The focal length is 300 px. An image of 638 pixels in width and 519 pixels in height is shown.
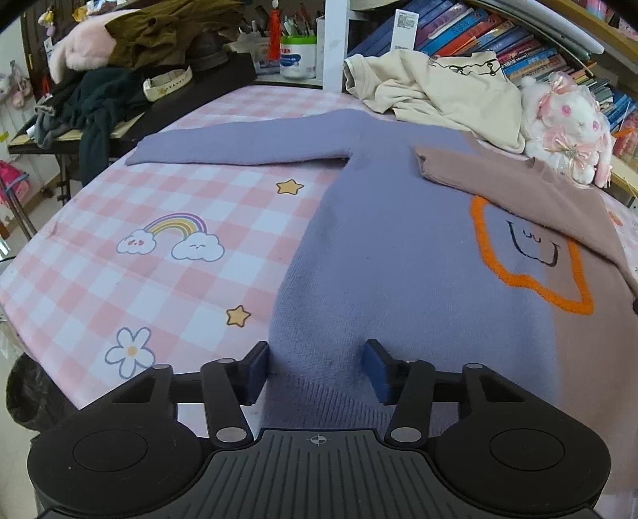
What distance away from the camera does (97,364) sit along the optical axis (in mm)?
148

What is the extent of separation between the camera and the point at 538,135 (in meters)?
0.35

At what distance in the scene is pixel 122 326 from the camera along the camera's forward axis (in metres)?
0.17

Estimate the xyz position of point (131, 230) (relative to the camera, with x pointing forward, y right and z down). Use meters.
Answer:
(0.227, -0.168, -0.041)

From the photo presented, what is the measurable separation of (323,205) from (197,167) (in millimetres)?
162

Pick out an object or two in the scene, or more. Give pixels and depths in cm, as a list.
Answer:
- spread purple-and-mauve sweater (398,255): 20.6 cm
- pink checked tablecloth (191,208): 24.6 cm
- cream garment (450,92): 38.8 cm

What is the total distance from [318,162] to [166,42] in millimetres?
379

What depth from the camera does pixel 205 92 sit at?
1.419 feet

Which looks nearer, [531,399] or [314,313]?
[531,399]

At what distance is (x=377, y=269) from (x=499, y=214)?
0.515ft

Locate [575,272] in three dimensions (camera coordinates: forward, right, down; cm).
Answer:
(20.8, 24.5, -0.4)

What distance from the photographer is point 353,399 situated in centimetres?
13.3

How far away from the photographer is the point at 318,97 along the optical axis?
1.504 ft

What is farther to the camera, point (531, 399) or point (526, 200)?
point (526, 200)

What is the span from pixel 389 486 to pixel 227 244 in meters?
0.20

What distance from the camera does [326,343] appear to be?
0.15 m

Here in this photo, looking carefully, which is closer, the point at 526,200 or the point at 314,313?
the point at 314,313

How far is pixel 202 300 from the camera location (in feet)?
0.61
